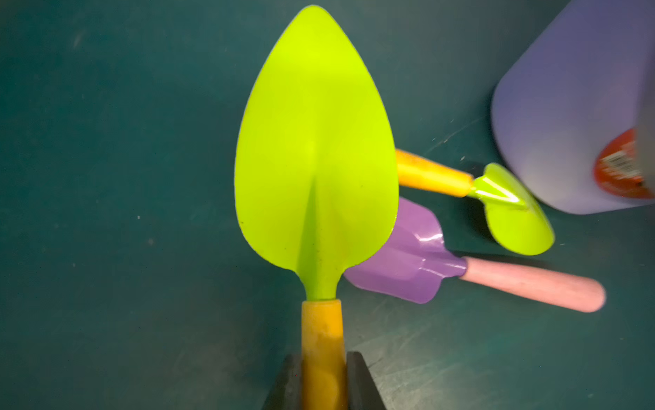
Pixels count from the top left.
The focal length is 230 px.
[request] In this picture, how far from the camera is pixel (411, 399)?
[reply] 15.2 centimetres from the camera.
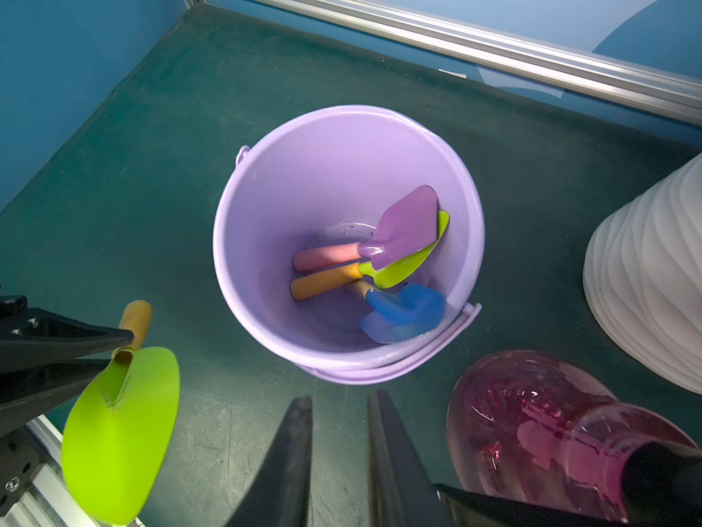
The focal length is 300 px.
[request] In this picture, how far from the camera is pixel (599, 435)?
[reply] 18.4 centimetres from the camera.
